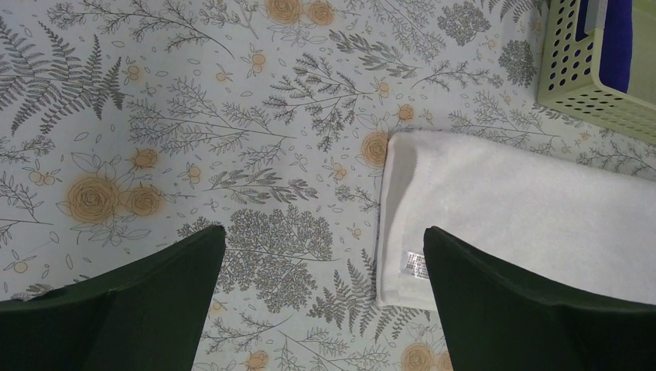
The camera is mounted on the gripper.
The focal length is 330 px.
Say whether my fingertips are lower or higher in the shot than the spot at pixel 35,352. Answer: higher
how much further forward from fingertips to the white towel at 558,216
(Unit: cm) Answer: 16.7 cm
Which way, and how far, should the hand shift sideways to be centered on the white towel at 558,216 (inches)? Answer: right 11.7 in
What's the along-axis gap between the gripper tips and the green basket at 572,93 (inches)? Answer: 9.7 in
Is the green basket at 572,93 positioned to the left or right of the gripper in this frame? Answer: right
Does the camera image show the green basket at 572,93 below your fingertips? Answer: no
